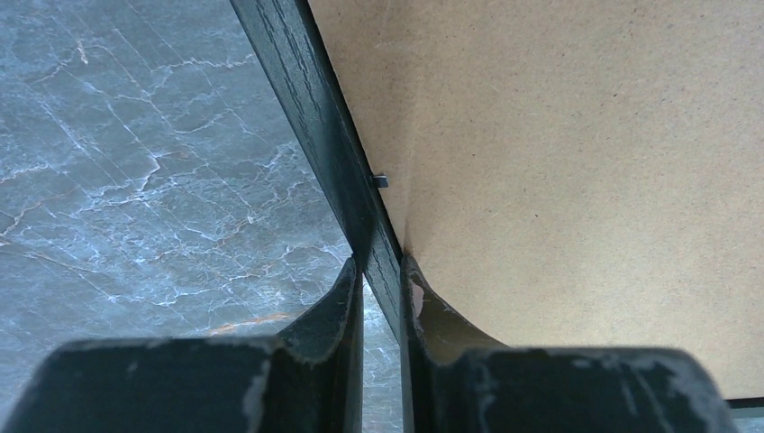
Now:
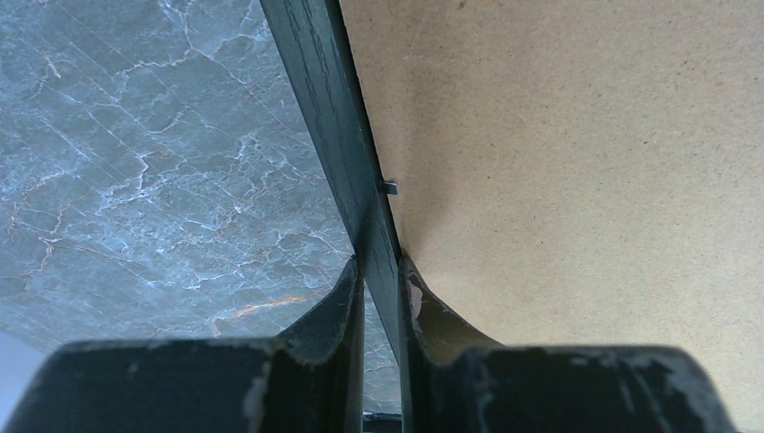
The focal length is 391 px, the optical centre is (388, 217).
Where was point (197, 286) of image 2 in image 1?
[172, 302]
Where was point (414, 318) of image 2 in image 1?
on the gripper
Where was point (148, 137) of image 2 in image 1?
[171, 136]
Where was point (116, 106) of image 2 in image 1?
[145, 101]
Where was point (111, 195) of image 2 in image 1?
[100, 195]
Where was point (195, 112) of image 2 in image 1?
[237, 116]
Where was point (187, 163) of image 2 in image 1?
[208, 168]
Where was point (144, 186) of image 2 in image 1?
[147, 188]
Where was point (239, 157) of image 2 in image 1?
[270, 165]
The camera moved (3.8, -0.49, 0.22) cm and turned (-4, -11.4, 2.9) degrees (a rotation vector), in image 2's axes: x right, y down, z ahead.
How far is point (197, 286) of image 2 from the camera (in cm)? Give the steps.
In image 1: (172, 302)
Lens distortion: small
With the camera's turn undone = (172, 302) rotated by (4, 11.4, -2.9) degrees = (270, 276)
Shift in x = 270 - 197 = 73 px
Pixels from centre = 270 - 388 = -118 px
Depth = (focal length * move right - pixels from centre * move ahead) / shift = (391 * 3.8 - (-118) * 0.22) / 73 = (1485.8 - (-25.96)) / 73 = 1511.76 / 73 = 20.7 cm
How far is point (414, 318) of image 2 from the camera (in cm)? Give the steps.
In image 1: it moves with the camera, so can't triangulate
Estimated depth ~ 8.7 cm
